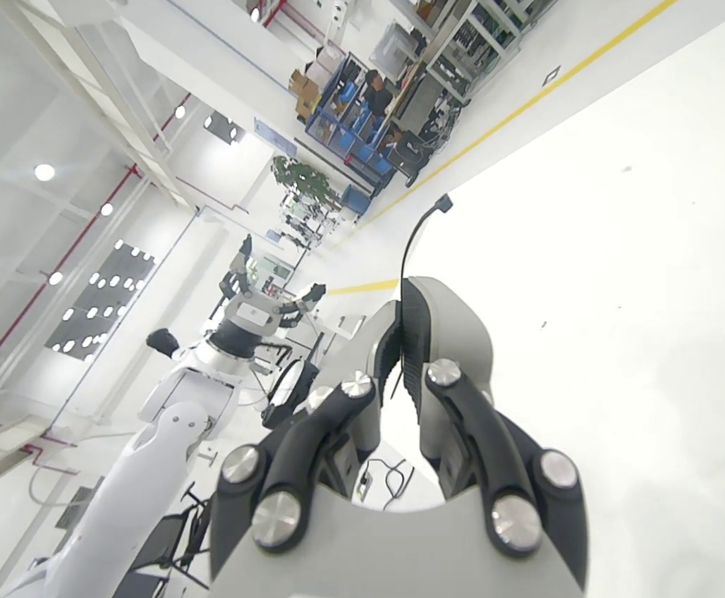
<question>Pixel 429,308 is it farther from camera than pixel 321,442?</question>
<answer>yes</answer>
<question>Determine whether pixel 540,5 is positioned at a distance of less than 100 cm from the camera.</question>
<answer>no</answer>
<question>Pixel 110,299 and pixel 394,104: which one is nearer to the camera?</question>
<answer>pixel 394,104</answer>
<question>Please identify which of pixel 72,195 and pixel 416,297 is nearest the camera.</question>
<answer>pixel 416,297</answer>
